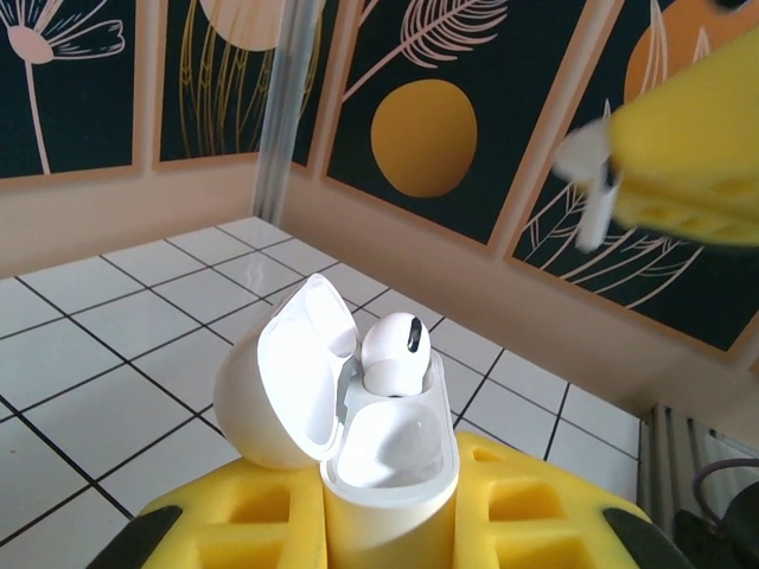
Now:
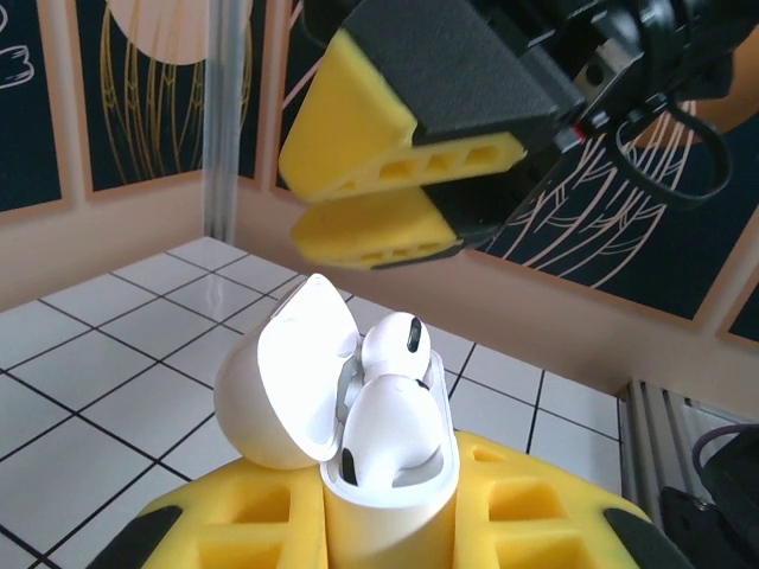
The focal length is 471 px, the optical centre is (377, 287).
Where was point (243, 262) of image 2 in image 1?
[287, 244]
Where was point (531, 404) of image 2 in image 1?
[554, 414]
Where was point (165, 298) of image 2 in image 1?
[213, 268]
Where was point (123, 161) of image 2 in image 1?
[190, 136]
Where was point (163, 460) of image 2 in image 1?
[202, 414]
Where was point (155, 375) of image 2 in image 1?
[200, 337]
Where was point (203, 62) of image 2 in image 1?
[273, 50]
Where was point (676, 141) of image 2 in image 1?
hidden
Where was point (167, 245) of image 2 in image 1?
[218, 220]
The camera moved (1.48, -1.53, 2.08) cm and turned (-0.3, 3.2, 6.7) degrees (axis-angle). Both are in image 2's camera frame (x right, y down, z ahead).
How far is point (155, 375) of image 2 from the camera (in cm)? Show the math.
Same point in image 1: (200, 337)
Lens distortion: small
Without the rotation = (200, 337) rotated by (0.3, -3.2, -6.7) degrees = (177, 358)
Parallax in x = 177 - 155 = 22 px
Pixels from centre = 177 - 377 = -200 px
Depth = (focal length * move right - pixels from centre * move ahead) / parallax = (471 * 1.48 - (-200) * 2.08) / 22 = (697.08 - (-416)) / 22 = 1113.08 / 22 = 50.6 cm
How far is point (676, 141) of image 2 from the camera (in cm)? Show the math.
Same point in image 1: hidden, so can't triangulate
Depth by eye ≈ 54.8 cm
